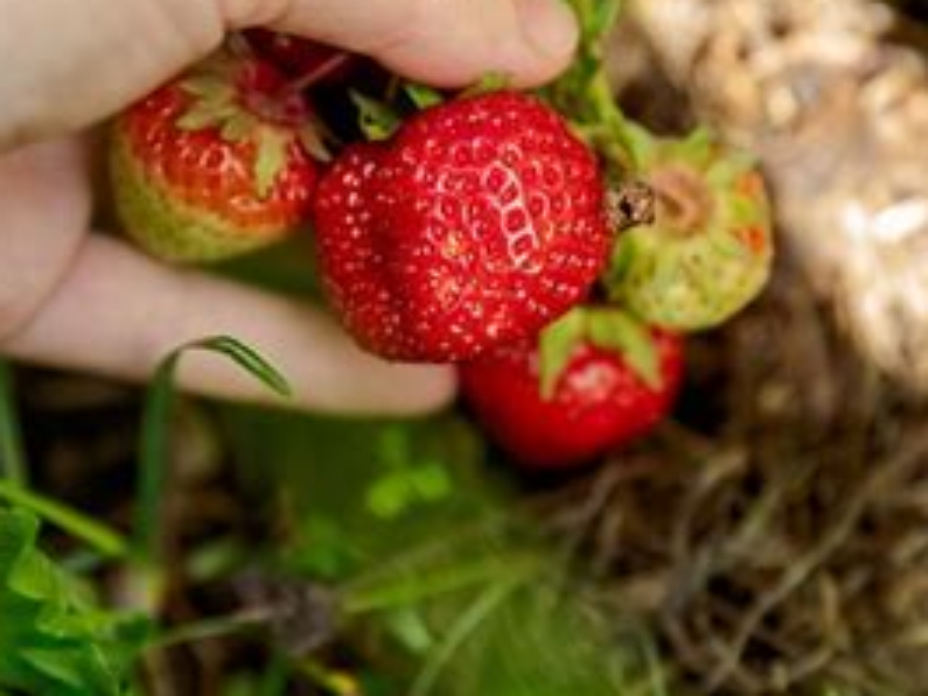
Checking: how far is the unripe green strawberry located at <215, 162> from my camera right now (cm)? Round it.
49 cm
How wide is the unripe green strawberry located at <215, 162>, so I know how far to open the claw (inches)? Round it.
1 in
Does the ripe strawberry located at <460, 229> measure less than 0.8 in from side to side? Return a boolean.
False
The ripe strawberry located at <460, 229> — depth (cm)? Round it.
47 cm
